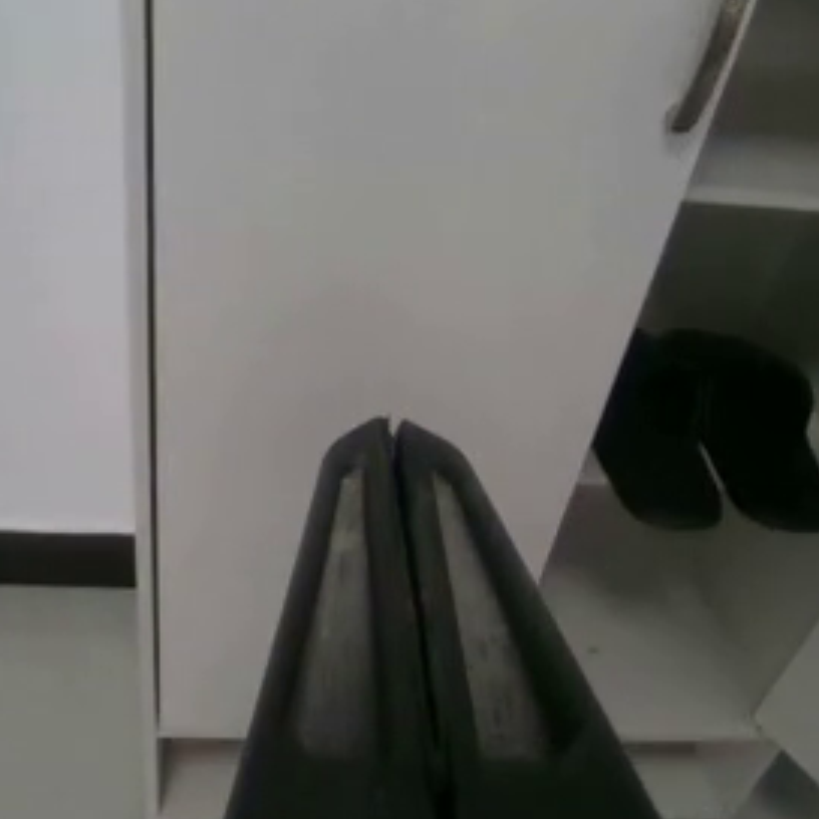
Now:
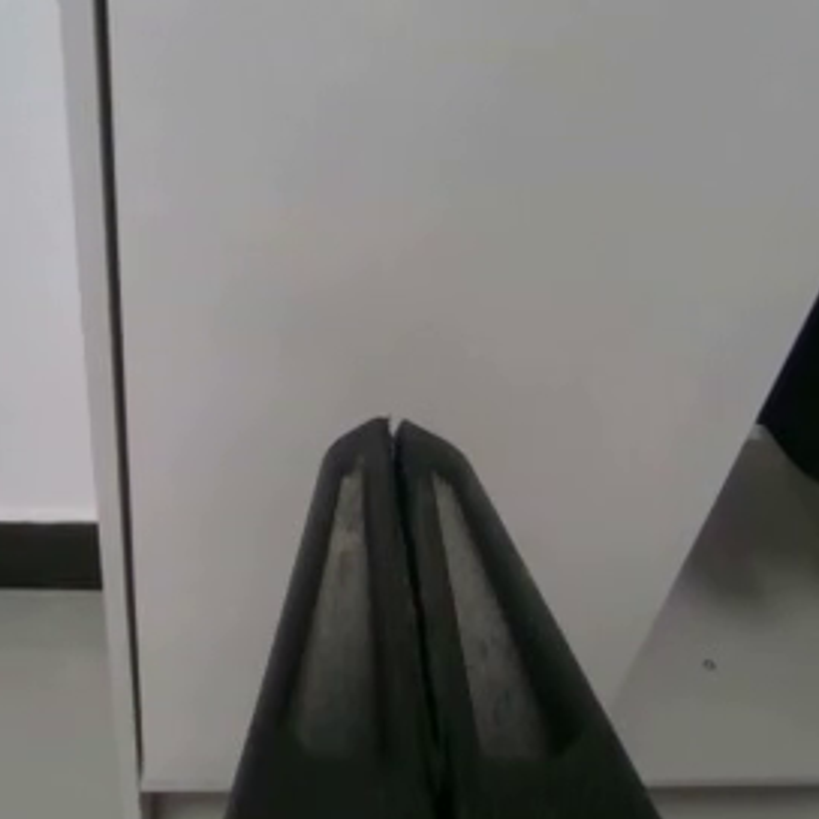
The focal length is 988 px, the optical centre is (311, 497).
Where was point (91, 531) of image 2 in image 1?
[117, 537]
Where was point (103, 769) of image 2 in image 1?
[125, 729]
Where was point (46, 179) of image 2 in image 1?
[93, 279]
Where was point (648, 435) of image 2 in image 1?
[510, 496]
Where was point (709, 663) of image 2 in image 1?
[591, 648]
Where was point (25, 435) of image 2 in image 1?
[66, 465]
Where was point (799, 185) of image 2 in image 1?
[589, 353]
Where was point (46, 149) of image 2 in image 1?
[94, 259]
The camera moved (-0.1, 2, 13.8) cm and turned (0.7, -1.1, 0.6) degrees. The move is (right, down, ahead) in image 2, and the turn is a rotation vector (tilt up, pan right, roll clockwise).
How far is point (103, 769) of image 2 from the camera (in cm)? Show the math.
Same point in image 1: (125, 729)
Lens distortion: small
With the camera's turn undone = (125, 729) rotated by (-0.7, 1.1, -0.6) degrees = (147, 743)
Disparity in x = 147 - 103 = 44 px
Pixels from centre = 147 - 311 = -164 px
Depth = (focal length * move right - pixels from centre * move ahead) / disparity = (988 * (-0.1) - (-164) * 13.8) / 44 = (-98.8 - (-2263.2)) / 44 = 2164.4 / 44 = 49.2 cm
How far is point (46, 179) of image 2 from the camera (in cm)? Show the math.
Same point in image 1: (93, 279)
Lens distortion: small
With the camera's turn undone = (93, 279) rotated by (-0.7, 1.1, -0.6) degrees = (111, 295)
Disparity in y = 295 - 179 = 116 px
Pixels from centre = 295 - 497 = -202 px
Depth = (focal length * move down - pixels from centre * move ahead) / disparity = (988 * 2 - (-202) * 13.8) / 116 = (1976 - (-2787.6)) / 116 = 4763.6 / 116 = 41.1 cm
